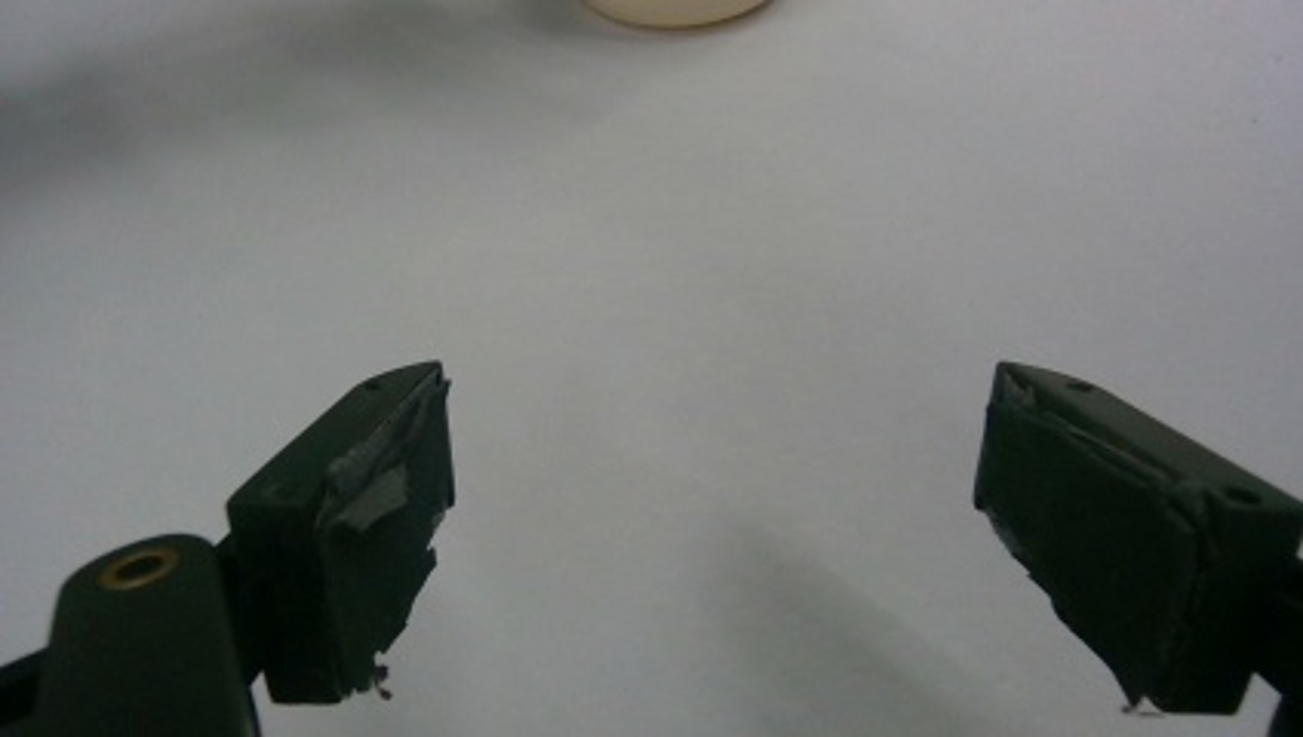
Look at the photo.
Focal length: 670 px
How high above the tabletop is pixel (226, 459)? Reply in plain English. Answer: Relative to the tabletop, the height of pixel (226, 459) is 0 mm.
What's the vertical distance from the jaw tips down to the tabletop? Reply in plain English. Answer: To bring its tips level with the tabletop, the hand must descend 50 mm.
